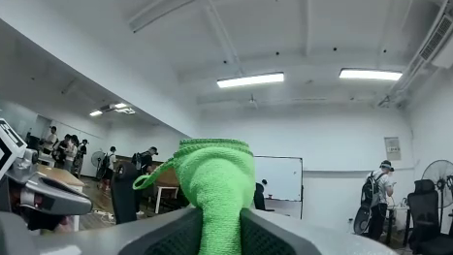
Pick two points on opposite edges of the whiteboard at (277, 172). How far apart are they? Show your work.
True span ≈ 86.5 cm
Opposite edges: (276, 199), (279, 157)
Apparent span = sqrt((279 - 276)^2 + (199 - 157)^2) = 42 px
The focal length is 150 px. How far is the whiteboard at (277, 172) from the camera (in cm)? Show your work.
Depth = focal length * true span / apparent span = 150 * 86.5 / 42 = 308.9 cm
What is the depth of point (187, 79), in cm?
323.3
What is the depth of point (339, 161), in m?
2.68
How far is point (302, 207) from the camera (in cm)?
255.0
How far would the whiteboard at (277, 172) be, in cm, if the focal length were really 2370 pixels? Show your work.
Depth = focal length * true span / apparent span = 2370 * 86.5 / 42 = 4881.1 cm
